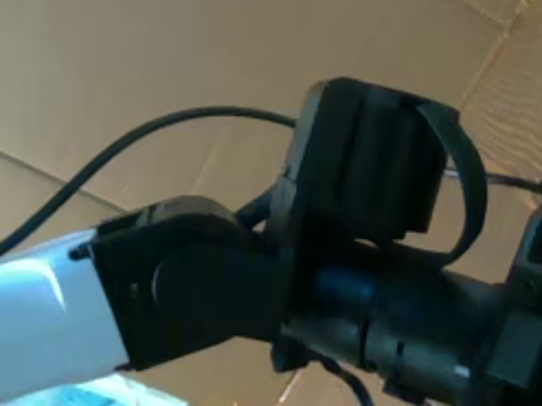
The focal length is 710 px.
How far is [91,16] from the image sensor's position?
2.529 ft

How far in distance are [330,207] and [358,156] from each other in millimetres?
24

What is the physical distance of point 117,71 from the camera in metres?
0.788

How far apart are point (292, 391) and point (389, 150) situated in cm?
62.0

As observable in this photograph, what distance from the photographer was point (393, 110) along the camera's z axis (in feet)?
0.977

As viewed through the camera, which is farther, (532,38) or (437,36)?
(437,36)

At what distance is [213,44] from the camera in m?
0.780

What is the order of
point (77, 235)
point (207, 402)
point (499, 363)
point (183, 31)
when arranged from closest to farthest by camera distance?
point (499, 363) → point (77, 235) → point (183, 31) → point (207, 402)

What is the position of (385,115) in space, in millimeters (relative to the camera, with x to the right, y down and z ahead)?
(48, -36, 298)

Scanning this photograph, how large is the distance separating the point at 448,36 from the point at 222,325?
0.586m

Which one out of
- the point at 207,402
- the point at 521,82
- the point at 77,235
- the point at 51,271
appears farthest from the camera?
the point at 207,402

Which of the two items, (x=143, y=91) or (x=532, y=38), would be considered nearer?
(x=532, y=38)

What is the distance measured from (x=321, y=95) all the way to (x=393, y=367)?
0.116 m

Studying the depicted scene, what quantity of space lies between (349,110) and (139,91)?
1.742 ft

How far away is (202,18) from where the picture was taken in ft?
2.531

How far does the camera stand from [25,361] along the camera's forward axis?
0.272 m

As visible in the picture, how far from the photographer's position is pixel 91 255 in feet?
0.891

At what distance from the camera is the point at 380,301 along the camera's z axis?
290mm

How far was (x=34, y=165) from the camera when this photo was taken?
0.821 metres

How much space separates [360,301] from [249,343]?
619 millimetres

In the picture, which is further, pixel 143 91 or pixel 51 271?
pixel 143 91

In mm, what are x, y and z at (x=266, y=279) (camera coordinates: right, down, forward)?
(-1, 31, 282)

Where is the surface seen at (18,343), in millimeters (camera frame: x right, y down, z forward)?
(-93, 53, 271)
